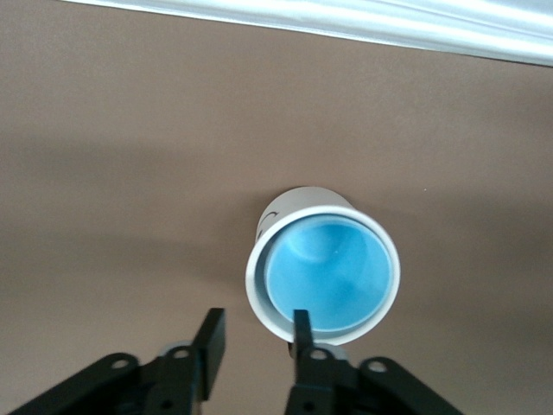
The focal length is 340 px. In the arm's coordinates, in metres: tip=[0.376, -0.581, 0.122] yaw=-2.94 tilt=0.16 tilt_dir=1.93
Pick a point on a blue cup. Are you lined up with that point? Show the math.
Blue cup: at (328, 277)
Where the gripper would land: (259, 304)
Offset right in the picture ≈ 0.052 m
Offset up in the picture ≈ -0.013 m (as if seen from straight overhead; perspective puts the point's pixel above the landing spot)
Picture right, in the arm's axes = (cos(yaw), sin(yaw)) = (cos(-2.94), sin(-2.94)) = (-0.980, -0.200)
Picture up, in the arm's axes = (-sin(yaw), cos(yaw)) = (0.200, -0.980)
Move = offset right × picture right + offset up × picture up = 0.052 × (-0.980, -0.200) + (-0.013) × (0.200, -0.980) = (-0.054, 0.002) m
Goal = tip + move = (0.376, -0.581) + (-0.054, 0.002) = (0.322, -0.579) m
Length of the move = √((-0.054)² + 0.002²) = 0.054 m
Lined up (within 0.02 m)? 0.054 ≥ 0.02, so no
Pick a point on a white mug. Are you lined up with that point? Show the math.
White mug: at (269, 306)
Where the gripper would land: (259, 304)
Offset right in the picture ≈ 0.006 m
Offset up in the picture ≈ -0.005 m
Picture right, in the arm's axes = (cos(yaw), sin(yaw)) = (cos(-2.94), sin(-2.94)) = (-0.980, -0.200)
Picture up, in the arm's axes = (-sin(yaw), cos(yaw)) = (0.200, -0.980)
Move = offset right × picture right + offset up × picture up = 0.006 × (-0.980, -0.200) + (-0.005) × (0.200, -0.980) = (-0.007, 0.004) m
Goal = tip + move = (0.376, -0.581) + (-0.007, 0.004) = (0.369, -0.577) m
Length of the move = √((-0.007)² + 0.004²) = 0.008 m
Lined up (within 0.02 m)? 0.008 < 0.02, so yes
